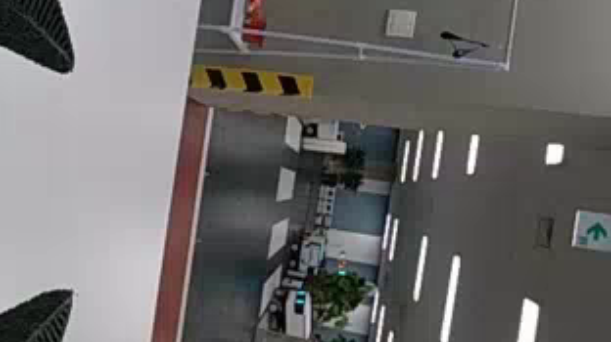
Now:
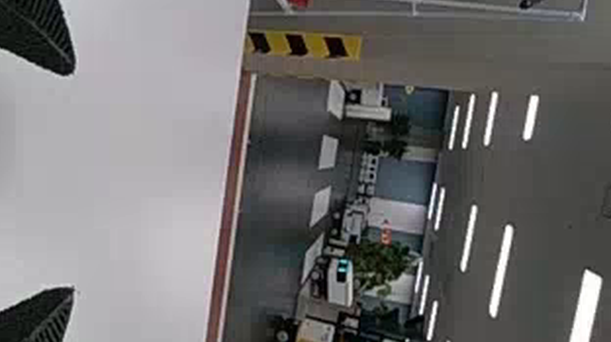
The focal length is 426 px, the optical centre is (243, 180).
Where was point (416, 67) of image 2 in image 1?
[364, 106]
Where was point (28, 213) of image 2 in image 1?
out of view
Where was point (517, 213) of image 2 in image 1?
[463, 244]
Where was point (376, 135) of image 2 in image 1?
[333, 168]
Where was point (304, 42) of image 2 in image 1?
[259, 79]
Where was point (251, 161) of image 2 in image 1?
[208, 192]
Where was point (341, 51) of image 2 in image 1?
[294, 89]
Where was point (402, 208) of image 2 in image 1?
[358, 239]
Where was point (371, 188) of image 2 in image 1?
[328, 219]
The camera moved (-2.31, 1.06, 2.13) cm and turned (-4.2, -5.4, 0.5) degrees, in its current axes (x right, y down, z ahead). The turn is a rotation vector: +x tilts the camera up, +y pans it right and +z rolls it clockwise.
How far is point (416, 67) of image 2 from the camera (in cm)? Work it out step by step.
Match in image 1: (364, 106)
Lens distortion: small
Without the rotation = (364, 106) rotated by (4.2, 5.4, -0.5) degrees = (410, 69)
Parallax in x = 410 − 416 = -6 px, too small to triangulate
Estimated depth ≈ 208.2 cm
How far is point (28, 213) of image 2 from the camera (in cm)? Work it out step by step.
Match in image 1: out of view, so can't triangulate
Estimated depth ≈ 24.9 cm
